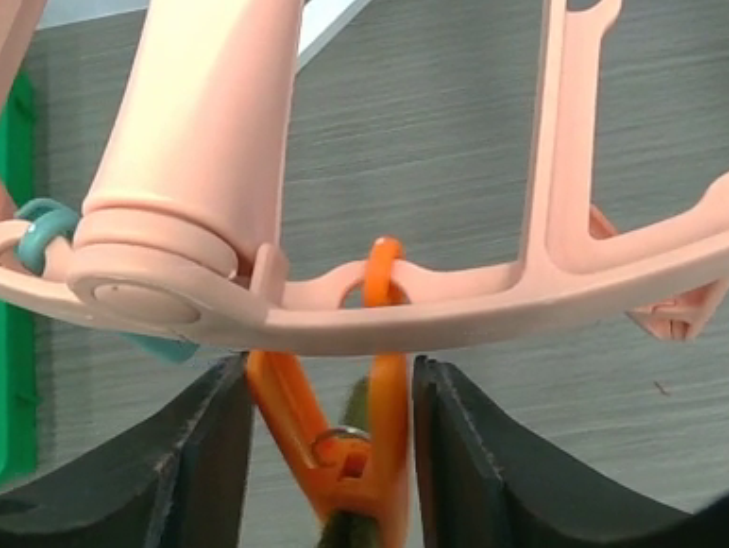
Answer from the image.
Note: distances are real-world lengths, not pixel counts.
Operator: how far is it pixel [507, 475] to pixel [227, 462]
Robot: 4.6 cm.
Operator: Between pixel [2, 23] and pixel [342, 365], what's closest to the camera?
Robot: Pixel [2, 23].
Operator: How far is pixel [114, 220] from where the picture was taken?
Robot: 10.6 cm.
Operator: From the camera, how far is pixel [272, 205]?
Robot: 12.0 cm.
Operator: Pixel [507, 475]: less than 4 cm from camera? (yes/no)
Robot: No.
